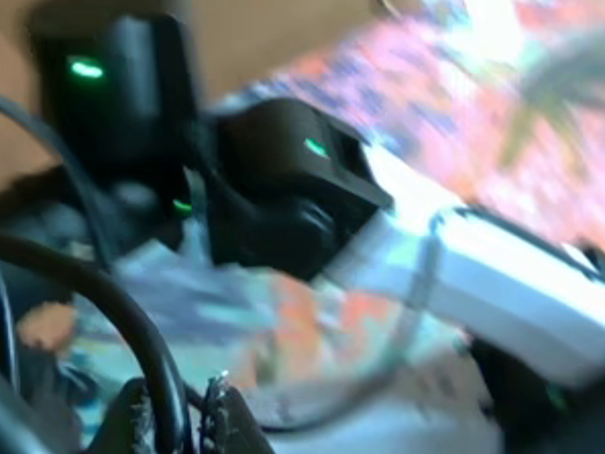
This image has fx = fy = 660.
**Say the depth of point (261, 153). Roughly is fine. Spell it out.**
Twenty-nine centimetres.

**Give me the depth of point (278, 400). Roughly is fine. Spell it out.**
Forty-six centimetres.

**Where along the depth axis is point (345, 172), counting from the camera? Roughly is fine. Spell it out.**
Thirty centimetres.

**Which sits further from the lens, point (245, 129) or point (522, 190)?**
Point (522, 190).

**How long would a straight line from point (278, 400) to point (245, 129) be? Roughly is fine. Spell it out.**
Twenty-two centimetres.

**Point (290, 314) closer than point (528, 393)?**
No.

